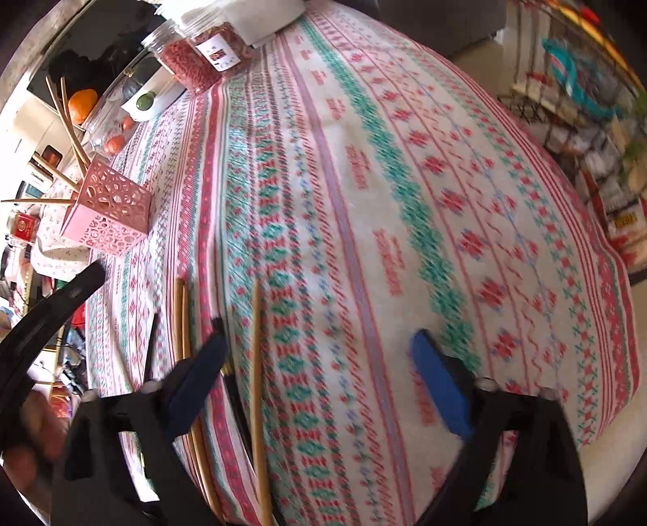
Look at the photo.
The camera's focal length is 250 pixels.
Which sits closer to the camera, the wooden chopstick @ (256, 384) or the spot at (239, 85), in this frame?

The wooden chopstick @ (256, 384).

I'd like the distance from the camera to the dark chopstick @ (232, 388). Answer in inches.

5.9 inches.

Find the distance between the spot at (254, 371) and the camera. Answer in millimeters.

145 millimeters.

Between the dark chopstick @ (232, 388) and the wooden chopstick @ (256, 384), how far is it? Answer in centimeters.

2.3 centimeters.

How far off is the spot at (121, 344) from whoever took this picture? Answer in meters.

0.219 meters.

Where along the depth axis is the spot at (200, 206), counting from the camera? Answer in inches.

8.5 inches.

